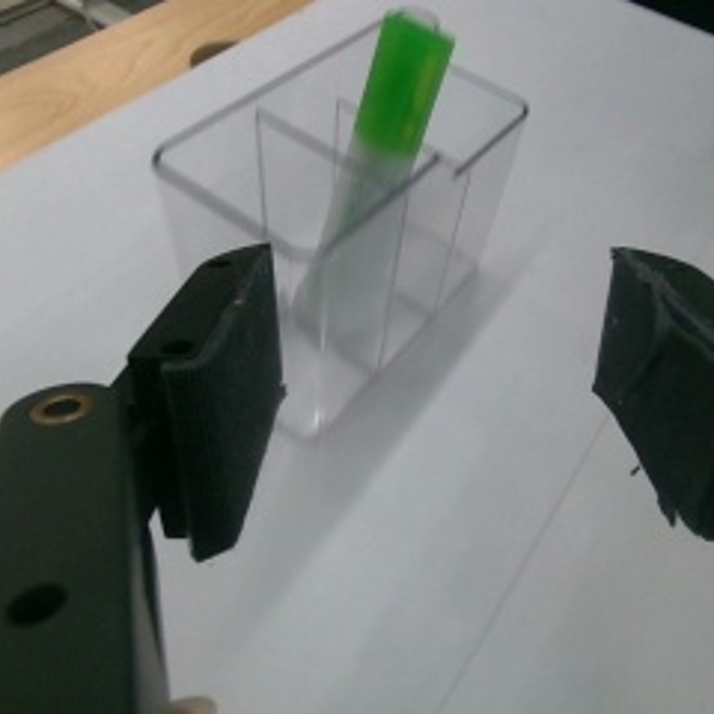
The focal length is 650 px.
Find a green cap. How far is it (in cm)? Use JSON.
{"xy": [415, 49], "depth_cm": 20.0}
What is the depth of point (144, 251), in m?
0.296
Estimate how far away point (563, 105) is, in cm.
40.0
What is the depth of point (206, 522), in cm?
8.6
